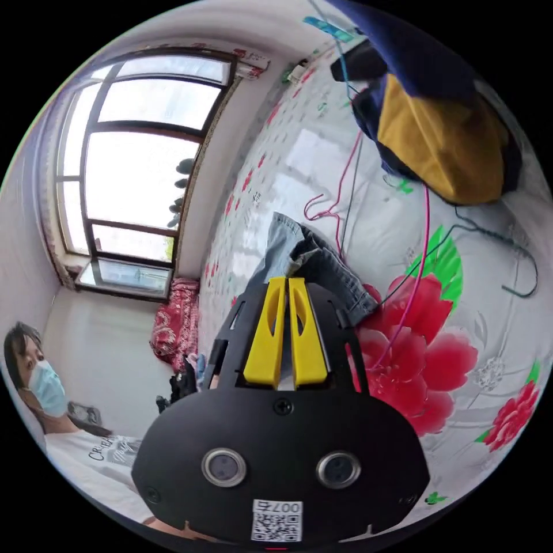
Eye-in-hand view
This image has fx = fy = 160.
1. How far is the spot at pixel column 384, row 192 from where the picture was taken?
15 centimeters
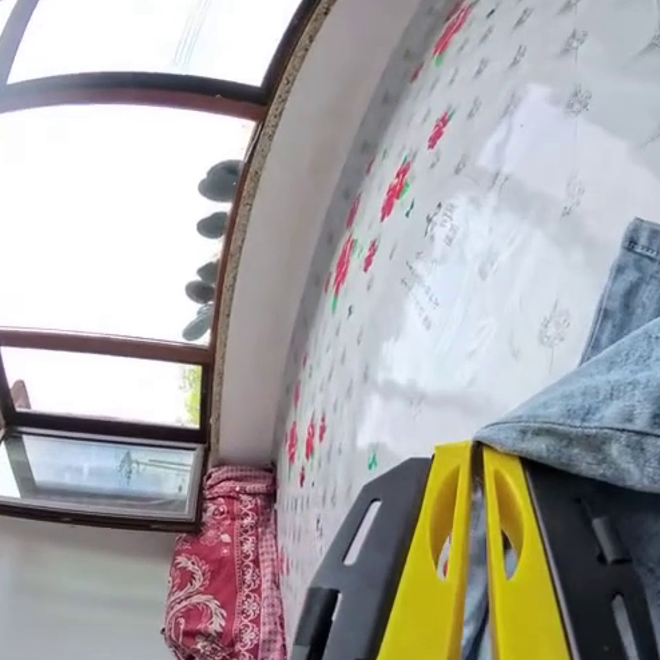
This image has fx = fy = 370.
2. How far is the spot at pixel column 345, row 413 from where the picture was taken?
72 centimeters
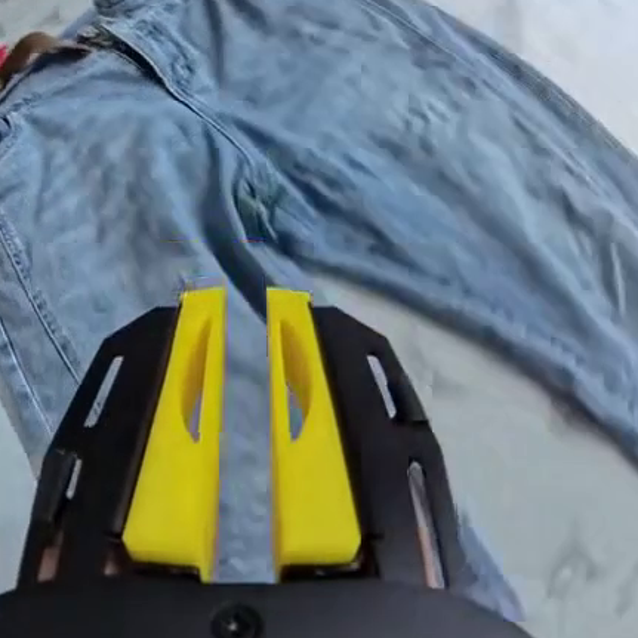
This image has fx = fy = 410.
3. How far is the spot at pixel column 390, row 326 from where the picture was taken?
25 centimeters
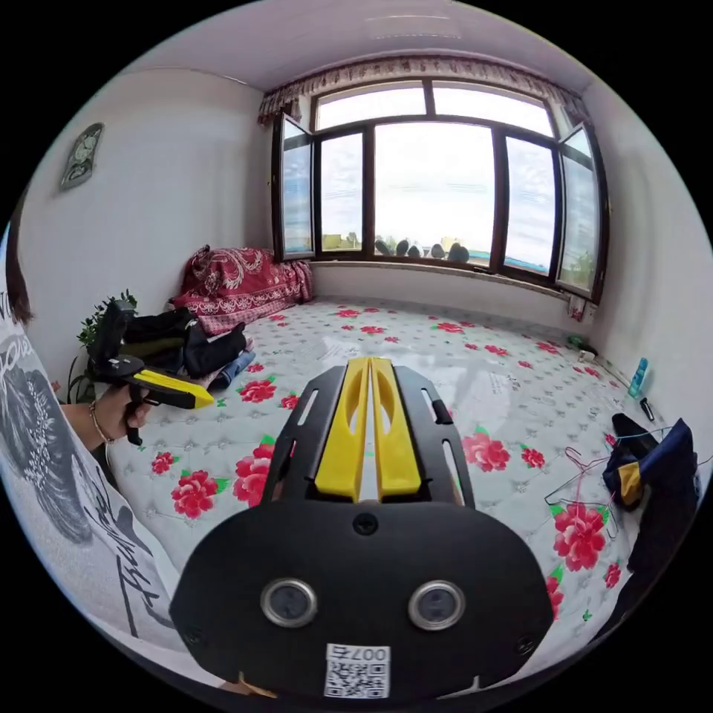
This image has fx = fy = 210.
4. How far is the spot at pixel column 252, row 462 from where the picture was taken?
39 centimeters
